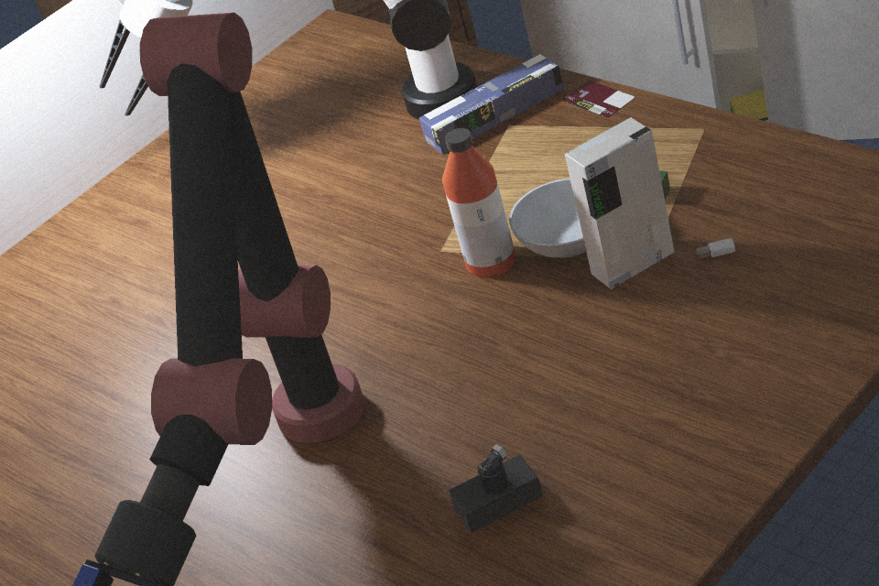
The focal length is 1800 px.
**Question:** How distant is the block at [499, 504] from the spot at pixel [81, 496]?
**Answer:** Approximately 0.5m.

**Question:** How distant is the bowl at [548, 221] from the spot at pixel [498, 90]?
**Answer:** Approximately 0.3m.

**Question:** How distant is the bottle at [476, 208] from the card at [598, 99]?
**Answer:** Approximately 0.4m.

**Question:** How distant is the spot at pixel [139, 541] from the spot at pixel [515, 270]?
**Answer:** Approximately 0.7m.

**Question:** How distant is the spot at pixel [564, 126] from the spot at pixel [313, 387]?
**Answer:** Approximately 0.6m.

